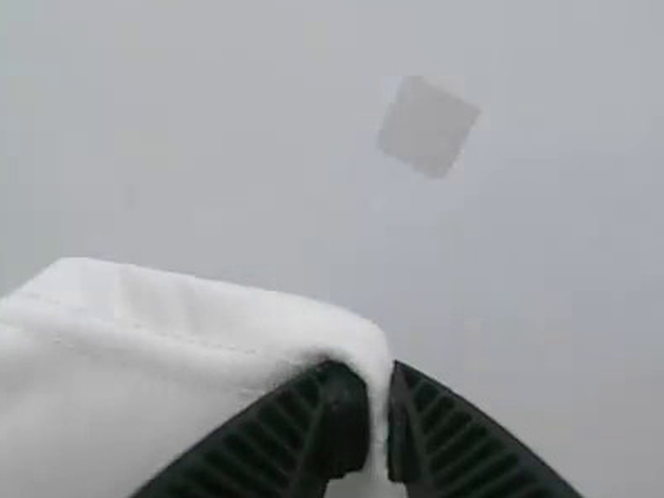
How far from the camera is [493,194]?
0.544m

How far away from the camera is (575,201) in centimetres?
53.6

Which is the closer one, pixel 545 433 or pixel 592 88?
pixel 592 88

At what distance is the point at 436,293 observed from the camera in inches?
22.62

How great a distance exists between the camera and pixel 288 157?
0.561 metres

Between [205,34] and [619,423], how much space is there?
0.429 metres

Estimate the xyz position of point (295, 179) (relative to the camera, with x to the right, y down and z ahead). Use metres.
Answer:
(-0.027, -0.051, 0.565)

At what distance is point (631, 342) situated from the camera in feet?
1.844

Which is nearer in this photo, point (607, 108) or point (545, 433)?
point (607, 108)

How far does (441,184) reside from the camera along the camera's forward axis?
548mm

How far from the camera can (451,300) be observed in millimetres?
574

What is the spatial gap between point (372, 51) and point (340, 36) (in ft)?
0.079

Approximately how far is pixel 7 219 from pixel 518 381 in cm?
41.0

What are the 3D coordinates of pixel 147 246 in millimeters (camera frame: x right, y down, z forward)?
(-139, -2, 599)

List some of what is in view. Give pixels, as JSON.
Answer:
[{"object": "white shirt", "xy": [126, 372]}]

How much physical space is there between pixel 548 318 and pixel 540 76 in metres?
0.183

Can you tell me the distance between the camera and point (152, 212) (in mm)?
590
